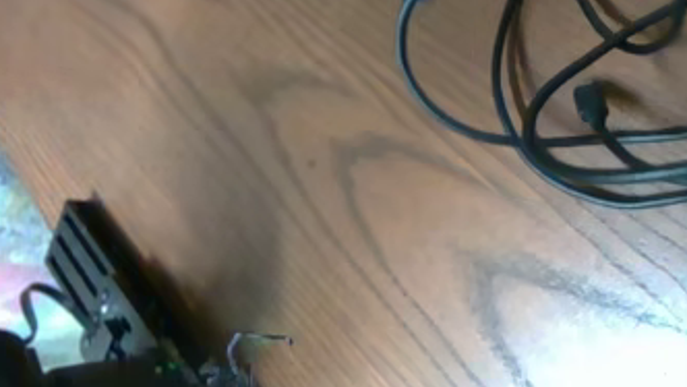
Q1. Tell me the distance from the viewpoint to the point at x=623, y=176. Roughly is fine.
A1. about 0.27 meters

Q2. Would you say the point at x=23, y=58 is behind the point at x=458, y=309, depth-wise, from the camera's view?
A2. yep

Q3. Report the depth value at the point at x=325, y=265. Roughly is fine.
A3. about 0.39 meters

